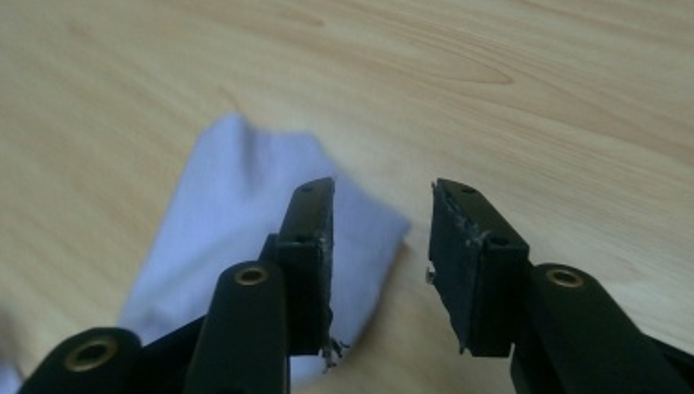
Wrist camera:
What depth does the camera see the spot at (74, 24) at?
23.0 centimeters or so.
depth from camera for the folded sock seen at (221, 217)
Estimated at 16.3 centimeters.
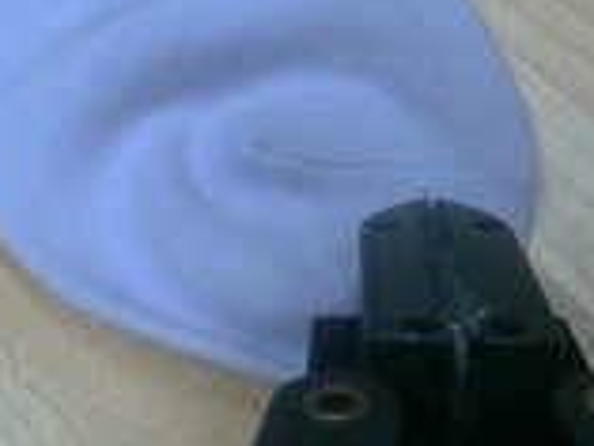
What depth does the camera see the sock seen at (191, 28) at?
11.5 centimeters or so.
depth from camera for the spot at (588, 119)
Estimated at 12.1 centimeters.
